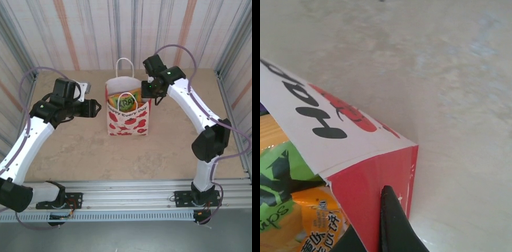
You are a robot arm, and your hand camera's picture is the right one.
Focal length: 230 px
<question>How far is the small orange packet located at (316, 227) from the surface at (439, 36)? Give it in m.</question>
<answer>Around 0.269 m.</answer>
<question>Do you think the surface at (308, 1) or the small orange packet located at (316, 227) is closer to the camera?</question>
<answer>It looks like the small orange packet located at (316, 227) is nearer.</answer>
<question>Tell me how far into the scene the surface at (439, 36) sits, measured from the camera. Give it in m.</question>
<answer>Maybe 0.304 m.</answer>
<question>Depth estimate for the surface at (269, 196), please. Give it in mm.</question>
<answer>Somewhere near 132 mm.</answer>
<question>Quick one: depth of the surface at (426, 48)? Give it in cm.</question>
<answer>Depth: 30.6 cm.</answer>
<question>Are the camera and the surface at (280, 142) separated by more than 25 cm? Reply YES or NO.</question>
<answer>NO</answer>
